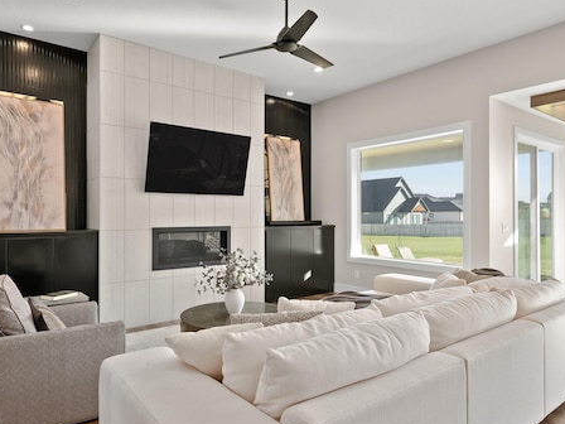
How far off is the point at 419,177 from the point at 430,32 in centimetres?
198

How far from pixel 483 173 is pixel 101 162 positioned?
13.4 ft

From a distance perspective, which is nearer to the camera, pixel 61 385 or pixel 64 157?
pixel 61 385

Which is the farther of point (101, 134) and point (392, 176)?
point (392, 176)

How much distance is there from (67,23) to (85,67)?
0.70 m

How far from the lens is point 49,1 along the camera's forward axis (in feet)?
10.6

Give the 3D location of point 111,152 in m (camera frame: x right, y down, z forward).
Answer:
(-1.75, -0.61, 3.95)

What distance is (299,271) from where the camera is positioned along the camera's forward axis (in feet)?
19.0

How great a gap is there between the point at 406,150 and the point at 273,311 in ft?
10.8

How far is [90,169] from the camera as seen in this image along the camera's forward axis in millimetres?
4164

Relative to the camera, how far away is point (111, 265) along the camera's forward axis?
396 cm

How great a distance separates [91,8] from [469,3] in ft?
10.8

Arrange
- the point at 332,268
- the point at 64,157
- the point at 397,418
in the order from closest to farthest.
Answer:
the point at 397,418 < the point at 64,157 < the point at 332,268

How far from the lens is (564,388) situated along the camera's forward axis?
2529mm

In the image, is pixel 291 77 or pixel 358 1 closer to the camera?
pixel 358 1

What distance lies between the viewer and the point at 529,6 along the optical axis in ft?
11.9

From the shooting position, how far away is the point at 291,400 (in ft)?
4.09

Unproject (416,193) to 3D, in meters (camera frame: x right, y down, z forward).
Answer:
(1.81, -0.25, 5.52)

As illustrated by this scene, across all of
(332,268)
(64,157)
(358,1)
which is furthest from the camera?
(332,268)

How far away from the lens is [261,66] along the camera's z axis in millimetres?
4849

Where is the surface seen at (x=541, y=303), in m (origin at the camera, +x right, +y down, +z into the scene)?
(1.59, 0.56, 2.58)

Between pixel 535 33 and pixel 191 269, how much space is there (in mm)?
4376

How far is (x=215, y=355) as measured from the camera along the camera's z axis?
5.05 feet
